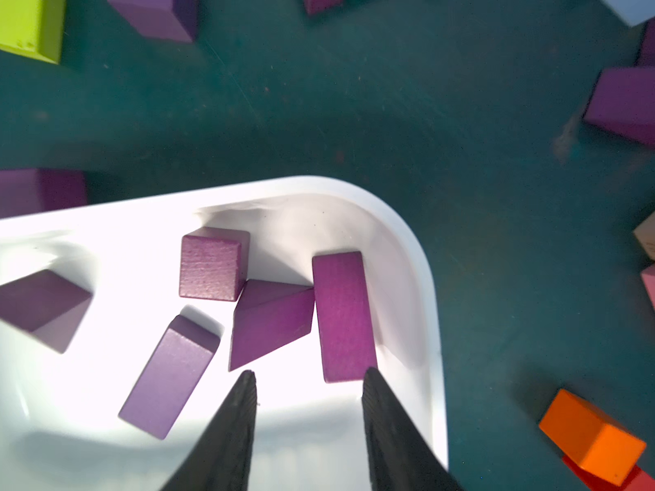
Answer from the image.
1. Determine the distance from pixel (532, 440) to pixel (135, 68). Use millimetres.
335
2. Determine the distance from pixel (437, 46) to pixel (395, 241). Use millimetres.
120
3. Determine the distance from pixel (596, 359) to pixel (184, 285). Use millimetres.
267
4. camera to pixel (135, 68) distance pls
Use millimetres.
139
5. Could you check if pixel (184, 285) is closer to the camera than 300 mm? Return a boolean.
True
6. Which object lies further away from the lens, pixel (395, 241) or pixel (206, 154)?
pixel (206, 154)
